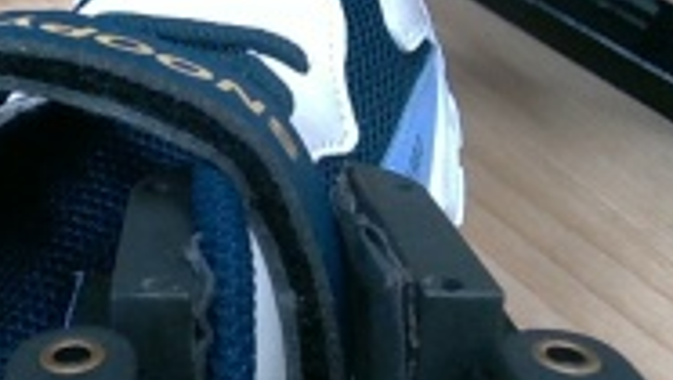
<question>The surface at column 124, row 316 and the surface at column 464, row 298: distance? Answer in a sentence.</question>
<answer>The surface at column 124, row 316 and the surface at column 464, row 298 sit about 0.033 metres from each other.</answer>
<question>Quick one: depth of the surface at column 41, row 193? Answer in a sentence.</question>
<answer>The distance from the camera to the surface at column 41, row 193 is 0.115 metres.</answer>
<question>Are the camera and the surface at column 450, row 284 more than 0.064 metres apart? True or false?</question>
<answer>True.</answer>
